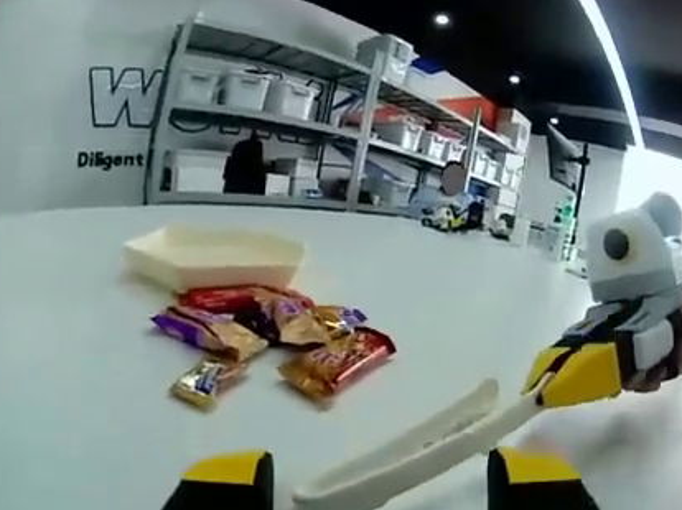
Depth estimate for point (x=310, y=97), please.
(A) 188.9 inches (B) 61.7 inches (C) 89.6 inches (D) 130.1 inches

(C) 89.6 inches

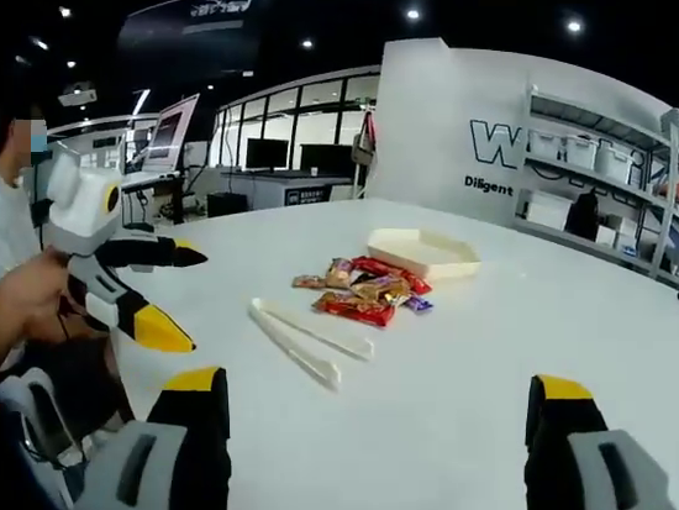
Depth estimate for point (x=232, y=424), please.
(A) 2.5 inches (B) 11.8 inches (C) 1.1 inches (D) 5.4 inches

(D) 5.4 inches

